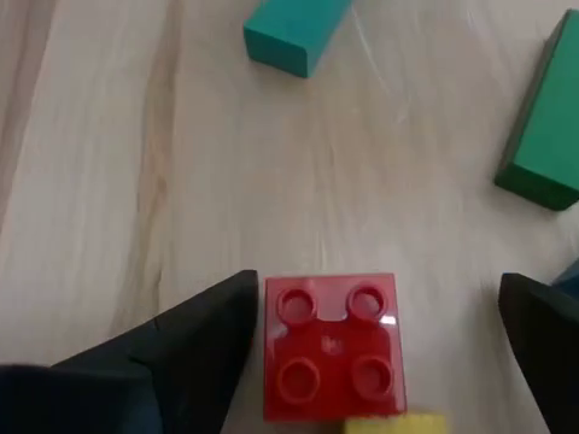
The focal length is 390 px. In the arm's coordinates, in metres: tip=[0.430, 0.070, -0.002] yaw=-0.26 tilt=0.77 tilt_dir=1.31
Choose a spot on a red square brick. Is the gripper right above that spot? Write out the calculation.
Red square brick: at (334, 350)
Where the gripper would land: (379, 286)
Gap right in the picture ≈ -0.012 m
Gap up in the picture ≈ -0.019 m
Picture right, in the arm's axes = (cos(yaw), sin(yaw)) = (cos(-0.26), sin(-0.26)) = (0.966, -0.257)
Picture up, in the arm's axes = (-sin(yaw), cos(yaw)) = (0.257, 0.966)
Move = gap right × picture right + gap up × picture up = -0.012 × (0.966, -0.257) + (-0.019) × (0.257, 0.966) = (-0.016, -0.015) m
Target = tip + move = (0.430, 0.070) + (-0.016, -0.015) = (0.414, 0.055) m
Distance to move = √((-0.016)² + (-0.015)²) = 0.022 m
Lined up (within 0.02 m)? 0.022 ≥ 0.02, so no
